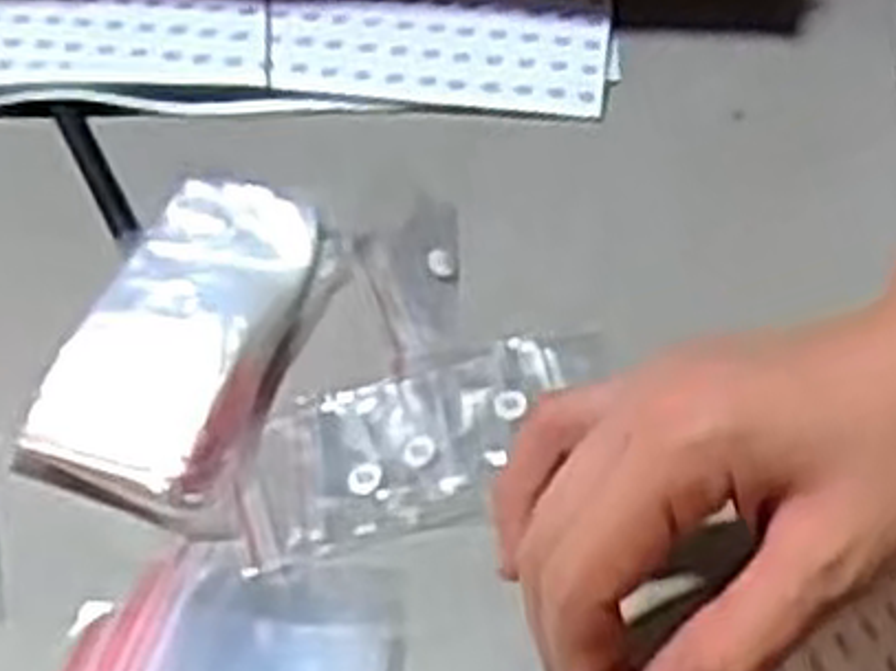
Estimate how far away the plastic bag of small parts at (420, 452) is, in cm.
50.9
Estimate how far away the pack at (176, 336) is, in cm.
51.9
